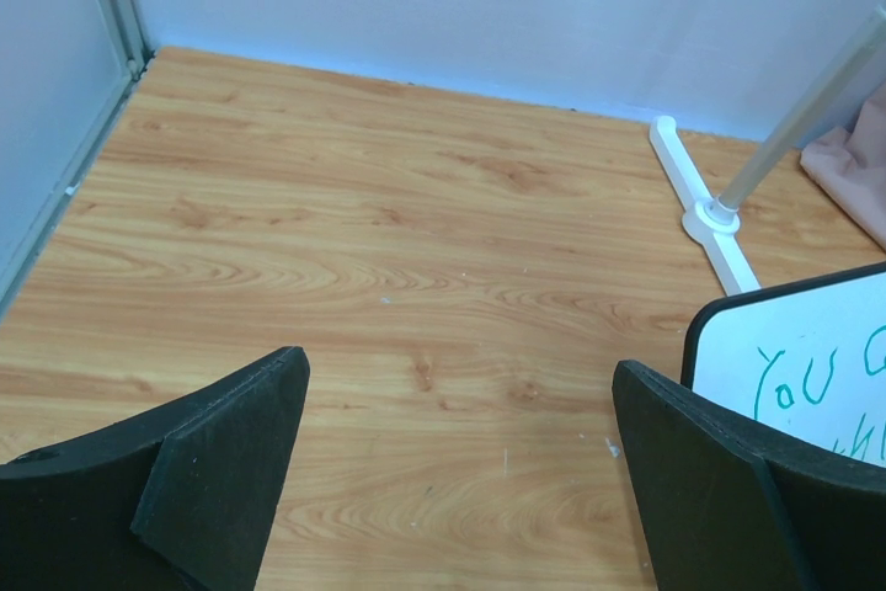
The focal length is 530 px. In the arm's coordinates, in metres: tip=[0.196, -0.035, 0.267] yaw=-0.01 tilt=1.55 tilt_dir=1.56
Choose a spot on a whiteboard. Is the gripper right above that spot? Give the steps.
Whiteboard: at (833, 356)
Where the gripper would land: (386, 571)
Gap right in the picture ≈ 0.260 m
Gap up in the picture ≈ 0.109 m
Picture right, in the arm's axes = (cos(yaw), sin(yaw)) = (cos(-0.01), sin(-0.01)) = (1.000, -0.010)
Picture up, in the arm's axes = (-sin(yaw), cos(yaw)) = (0.010, 1.000)
Move = gap right × picture right + gap up × picture up = 0.260 × (1.000, -0.010) + 0.109 × (0.010, 1.000) = (0.261, 0.106) m
New position = tip + move = (0.196, -0.035) + (0.261, 0.106) = (0.457, 0.071) m
Distance to move = √(0.261² + 0.106²) = 0.282 m
Lined up (within 0.02 m)? 0.282 ≥ 0.02, so no
